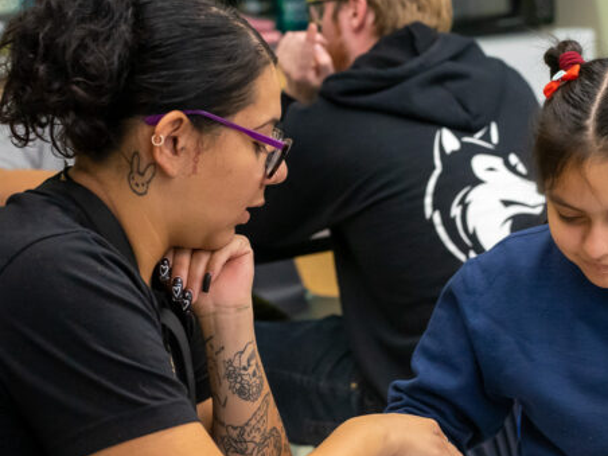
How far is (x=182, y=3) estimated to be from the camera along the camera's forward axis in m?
1.34

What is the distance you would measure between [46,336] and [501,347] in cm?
54

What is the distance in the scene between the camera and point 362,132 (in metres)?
2.18

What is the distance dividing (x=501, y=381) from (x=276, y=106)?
0.40 metres

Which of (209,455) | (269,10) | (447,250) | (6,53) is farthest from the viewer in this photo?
(269,10)

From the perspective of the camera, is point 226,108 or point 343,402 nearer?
point 226,108

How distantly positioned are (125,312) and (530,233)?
0.57 meters

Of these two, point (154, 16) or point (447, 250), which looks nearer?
point (154, 16)

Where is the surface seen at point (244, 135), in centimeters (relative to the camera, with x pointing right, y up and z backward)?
(-6, 9, -134)

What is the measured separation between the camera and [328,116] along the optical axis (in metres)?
2.21

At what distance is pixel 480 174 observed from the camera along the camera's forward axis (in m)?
2.18

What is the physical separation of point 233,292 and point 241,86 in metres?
0.29

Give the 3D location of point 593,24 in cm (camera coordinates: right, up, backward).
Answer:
(89, 62, -429)

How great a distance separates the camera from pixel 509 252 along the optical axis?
1581mm

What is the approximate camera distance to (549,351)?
1.51 m

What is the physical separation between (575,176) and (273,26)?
290cm

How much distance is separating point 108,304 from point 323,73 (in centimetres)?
140

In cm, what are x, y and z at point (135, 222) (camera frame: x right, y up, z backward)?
(-16, 0, -135)

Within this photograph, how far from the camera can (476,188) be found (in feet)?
7.10

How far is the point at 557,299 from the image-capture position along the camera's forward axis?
4.99 ft

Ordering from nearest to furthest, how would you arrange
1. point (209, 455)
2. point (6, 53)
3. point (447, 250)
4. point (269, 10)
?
point (209, 455), point (6, 53), point (447, 250), point (269, 10)

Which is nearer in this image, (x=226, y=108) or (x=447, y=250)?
(x=226, y=108)

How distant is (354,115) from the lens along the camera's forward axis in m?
2.20
